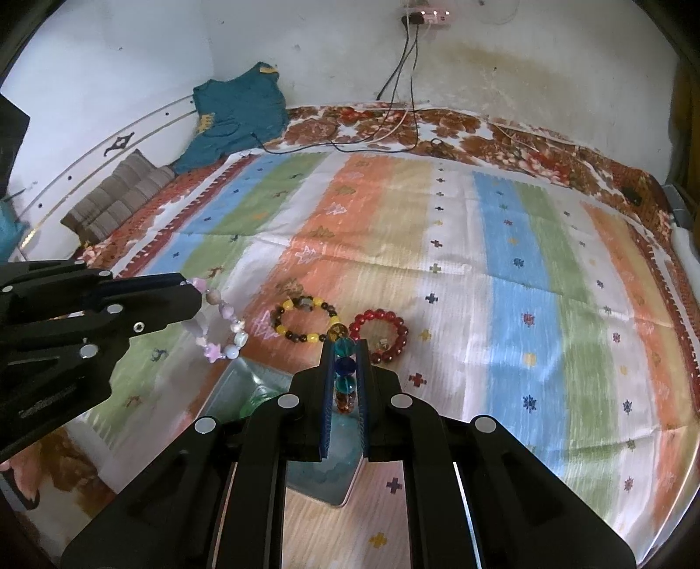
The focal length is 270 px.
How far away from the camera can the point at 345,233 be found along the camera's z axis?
17.32 inches

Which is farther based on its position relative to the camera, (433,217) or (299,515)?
(433,217)

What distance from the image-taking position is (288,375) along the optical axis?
22.0 cm

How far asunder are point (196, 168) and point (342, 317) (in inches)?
30.10

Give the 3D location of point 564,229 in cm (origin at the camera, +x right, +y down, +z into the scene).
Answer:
(45.8, -12.0, 42.8)

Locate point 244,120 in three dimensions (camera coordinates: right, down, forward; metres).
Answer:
(-0.378, -0.597, 0.787)

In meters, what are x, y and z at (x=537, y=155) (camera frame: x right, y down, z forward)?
(0.597, -0.412, 0.623)

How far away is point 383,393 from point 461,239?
386 mm

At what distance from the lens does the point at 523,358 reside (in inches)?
10.59

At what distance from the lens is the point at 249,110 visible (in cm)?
81.0

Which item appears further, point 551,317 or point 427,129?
point 427,129

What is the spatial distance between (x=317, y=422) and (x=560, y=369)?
334 mm

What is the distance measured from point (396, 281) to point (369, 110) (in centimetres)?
81.8

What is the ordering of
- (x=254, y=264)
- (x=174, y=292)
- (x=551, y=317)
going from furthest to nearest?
(x=254, y=264), (x=551, y=317), (x=174, y=292)

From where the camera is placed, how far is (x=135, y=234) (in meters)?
0.51

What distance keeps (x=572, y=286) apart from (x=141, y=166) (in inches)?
46.98

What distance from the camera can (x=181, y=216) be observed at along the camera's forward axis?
21.21 inches

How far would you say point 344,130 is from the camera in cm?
78.1

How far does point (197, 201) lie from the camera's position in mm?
578

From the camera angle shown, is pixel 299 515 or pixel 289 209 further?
pixel 289 209

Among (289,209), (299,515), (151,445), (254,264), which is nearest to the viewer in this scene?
(299,515)

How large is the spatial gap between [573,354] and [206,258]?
1.934ft

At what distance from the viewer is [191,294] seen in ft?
0.37
